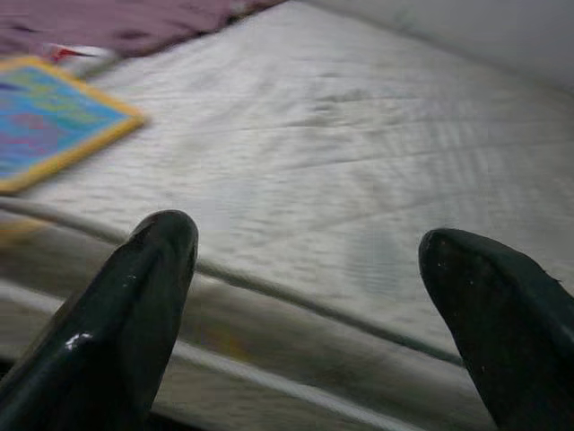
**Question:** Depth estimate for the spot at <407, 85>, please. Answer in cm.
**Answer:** 83.3 cm

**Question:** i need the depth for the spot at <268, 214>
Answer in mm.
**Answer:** 355 mm

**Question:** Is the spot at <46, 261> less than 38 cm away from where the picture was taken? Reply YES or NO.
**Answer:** YES

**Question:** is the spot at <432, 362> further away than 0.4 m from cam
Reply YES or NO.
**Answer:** NO

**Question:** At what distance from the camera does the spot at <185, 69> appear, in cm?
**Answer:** 58.8 cm

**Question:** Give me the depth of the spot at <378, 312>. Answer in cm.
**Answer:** 29.3 cm

